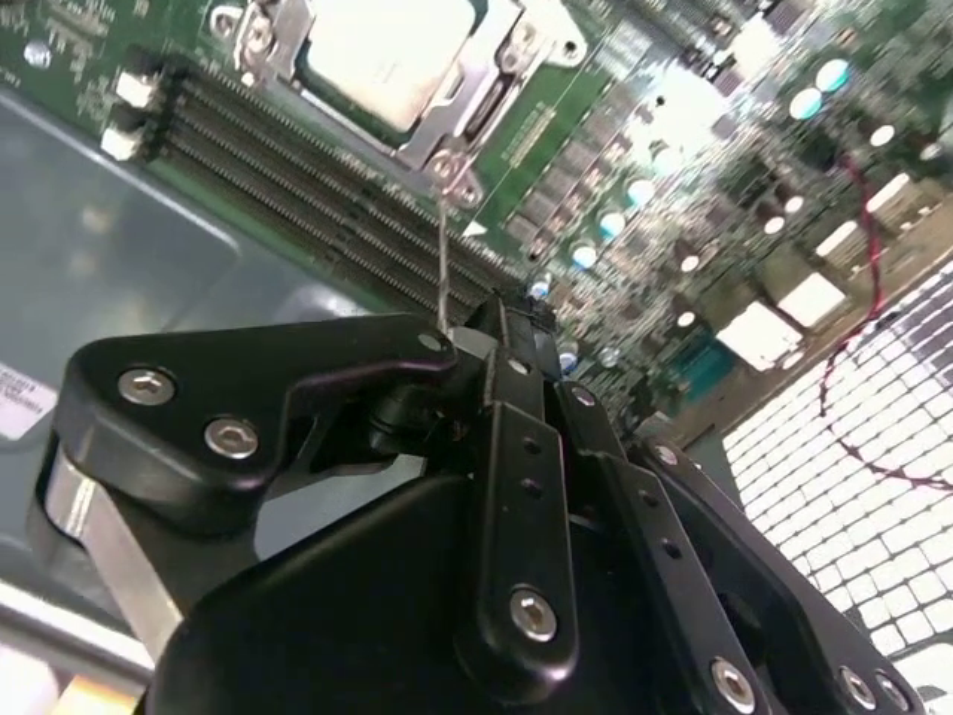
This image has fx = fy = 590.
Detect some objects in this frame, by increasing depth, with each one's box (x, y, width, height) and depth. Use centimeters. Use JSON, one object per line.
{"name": "white metal mesh", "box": [725, 264, 228, 394], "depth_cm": 13.7}
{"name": "green circuit board", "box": [0, 0, 953, 413], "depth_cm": 19.5}
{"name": "black memory slot", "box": [170, 100, 317, 205], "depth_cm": 20.1}
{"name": "black memory slot", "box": [179, 70, 336, 222], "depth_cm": 21.6}
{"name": "black memory slot", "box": [162, 130, 310, 190], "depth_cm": 22.5}

